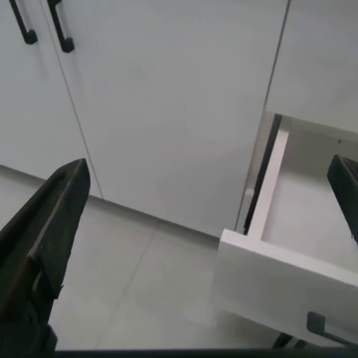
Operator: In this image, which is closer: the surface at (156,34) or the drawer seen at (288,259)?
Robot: It's the drawer seen at (288,259).
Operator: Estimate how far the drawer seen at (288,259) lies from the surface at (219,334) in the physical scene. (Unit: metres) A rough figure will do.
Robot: About 0.51 metres, straight-line.
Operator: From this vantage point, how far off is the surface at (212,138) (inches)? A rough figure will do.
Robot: The depth is 24 inches.
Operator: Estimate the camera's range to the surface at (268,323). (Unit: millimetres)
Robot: Approximately 494 millimetres.
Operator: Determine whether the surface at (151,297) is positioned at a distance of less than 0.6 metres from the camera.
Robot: no
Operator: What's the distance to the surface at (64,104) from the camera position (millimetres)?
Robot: It's 680 millimetres away.
